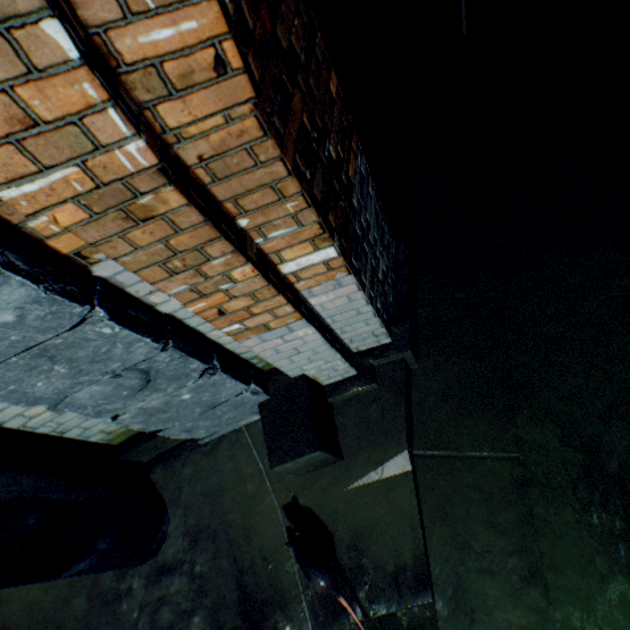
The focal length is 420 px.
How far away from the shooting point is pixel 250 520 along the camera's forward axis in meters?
3.06

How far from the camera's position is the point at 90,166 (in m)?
1.12

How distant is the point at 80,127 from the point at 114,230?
392 millimetres

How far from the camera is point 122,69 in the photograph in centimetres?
104

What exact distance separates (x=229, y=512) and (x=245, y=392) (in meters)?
1.04

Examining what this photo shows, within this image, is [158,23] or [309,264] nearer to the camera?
[158,23]

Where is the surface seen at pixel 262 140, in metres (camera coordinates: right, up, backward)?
(-0.16, 0.56, -1.34)

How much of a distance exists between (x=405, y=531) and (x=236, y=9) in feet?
9.27

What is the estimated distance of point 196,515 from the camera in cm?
314

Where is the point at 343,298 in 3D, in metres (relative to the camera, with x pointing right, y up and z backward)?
(0.17, 0.10, -2.33)

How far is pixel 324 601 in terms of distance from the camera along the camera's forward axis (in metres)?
2.77

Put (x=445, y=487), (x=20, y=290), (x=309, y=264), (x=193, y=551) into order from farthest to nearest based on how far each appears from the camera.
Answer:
(x=193, y=551), (x=445, y=487), (x=309, y=264), (x=20, y=290)

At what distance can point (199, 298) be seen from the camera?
5.86 ft

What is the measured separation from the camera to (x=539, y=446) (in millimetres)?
2905

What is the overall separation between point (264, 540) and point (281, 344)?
1523 millimetres

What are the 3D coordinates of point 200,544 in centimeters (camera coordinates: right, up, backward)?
(-77, -158, -312)

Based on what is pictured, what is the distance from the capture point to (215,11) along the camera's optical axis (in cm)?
97

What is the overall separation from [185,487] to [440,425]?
1.85 meters

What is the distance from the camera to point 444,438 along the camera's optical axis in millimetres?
3002

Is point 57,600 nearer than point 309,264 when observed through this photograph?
No

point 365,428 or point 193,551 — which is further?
point 193,551

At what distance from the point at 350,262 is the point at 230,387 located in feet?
3.23

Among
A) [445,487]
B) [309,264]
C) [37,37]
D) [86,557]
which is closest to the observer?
[37,37]
